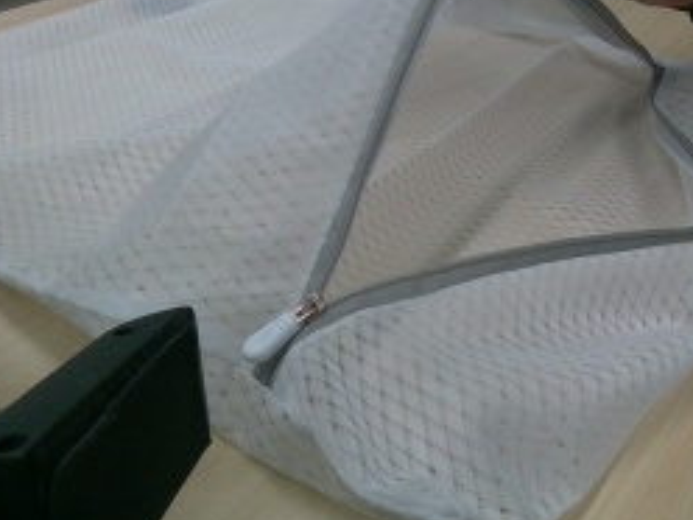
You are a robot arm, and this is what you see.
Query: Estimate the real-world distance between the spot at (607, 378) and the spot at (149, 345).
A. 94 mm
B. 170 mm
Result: B. 170 mm
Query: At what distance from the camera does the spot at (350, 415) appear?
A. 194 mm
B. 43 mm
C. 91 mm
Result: A. 194 mm
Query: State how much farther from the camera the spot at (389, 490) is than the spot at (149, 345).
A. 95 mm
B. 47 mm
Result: A. 95 mm
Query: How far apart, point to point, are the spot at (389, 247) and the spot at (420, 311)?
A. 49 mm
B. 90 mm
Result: A. 49 mm
